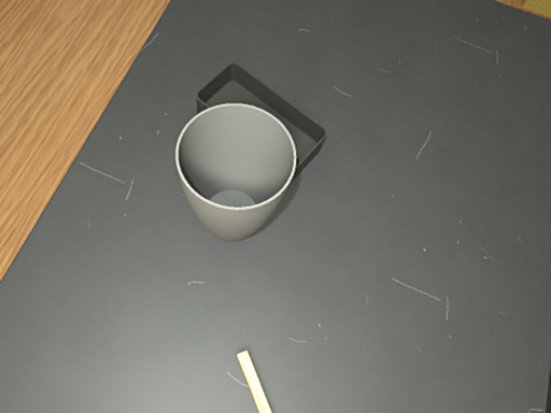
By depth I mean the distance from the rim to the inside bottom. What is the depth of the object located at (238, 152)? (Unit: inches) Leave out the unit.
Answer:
5.2
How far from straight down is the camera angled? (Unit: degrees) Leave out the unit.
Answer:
24
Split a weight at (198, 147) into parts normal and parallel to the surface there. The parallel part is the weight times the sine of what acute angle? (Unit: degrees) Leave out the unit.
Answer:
84
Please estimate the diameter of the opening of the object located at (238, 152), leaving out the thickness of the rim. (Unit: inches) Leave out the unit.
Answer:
3.7
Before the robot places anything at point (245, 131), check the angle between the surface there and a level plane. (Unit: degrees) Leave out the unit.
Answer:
85
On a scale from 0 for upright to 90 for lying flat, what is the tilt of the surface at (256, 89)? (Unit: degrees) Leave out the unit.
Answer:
2
